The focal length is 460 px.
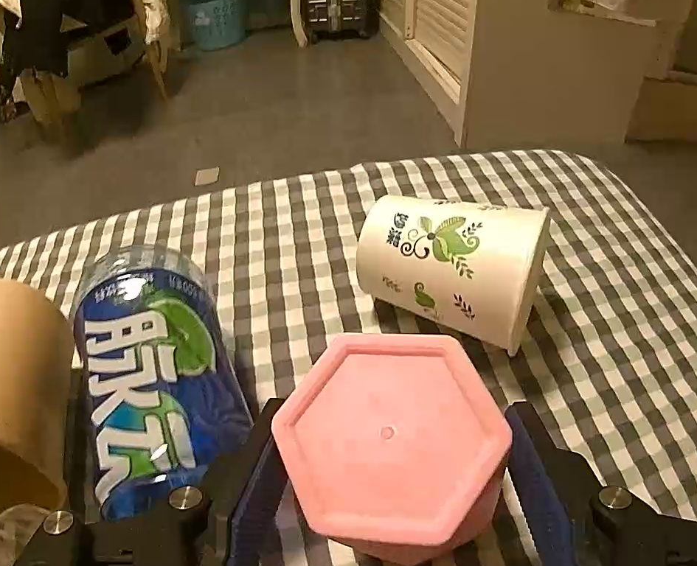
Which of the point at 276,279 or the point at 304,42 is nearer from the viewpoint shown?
the point at 276,279

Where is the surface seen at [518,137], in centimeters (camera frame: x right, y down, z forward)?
(50.9, -45.1, 127.0)

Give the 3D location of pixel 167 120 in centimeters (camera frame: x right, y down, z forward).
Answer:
(-71.2, -62.7, 158.9)

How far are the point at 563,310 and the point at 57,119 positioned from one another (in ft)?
6.46

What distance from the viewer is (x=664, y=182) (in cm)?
117.3

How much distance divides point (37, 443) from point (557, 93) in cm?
139.7

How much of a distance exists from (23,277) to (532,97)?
1.29 m

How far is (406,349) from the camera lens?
0.10 meters

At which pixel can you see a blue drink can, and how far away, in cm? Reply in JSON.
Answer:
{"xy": [149, 372], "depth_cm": 14.5}

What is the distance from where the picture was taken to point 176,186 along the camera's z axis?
4.176ft

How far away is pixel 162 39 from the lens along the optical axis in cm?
156.5

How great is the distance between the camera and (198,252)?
0.919 feet

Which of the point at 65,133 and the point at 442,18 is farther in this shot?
the point at 65,133

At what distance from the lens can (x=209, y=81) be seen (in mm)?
1817

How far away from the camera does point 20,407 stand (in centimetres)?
14.3

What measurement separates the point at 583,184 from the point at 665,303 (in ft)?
0.40

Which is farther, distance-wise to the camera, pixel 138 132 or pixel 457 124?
pixel 138 132

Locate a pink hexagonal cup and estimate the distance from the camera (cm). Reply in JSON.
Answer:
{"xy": [389, 440], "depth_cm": 9.0}

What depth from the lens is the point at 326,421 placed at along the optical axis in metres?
0.10
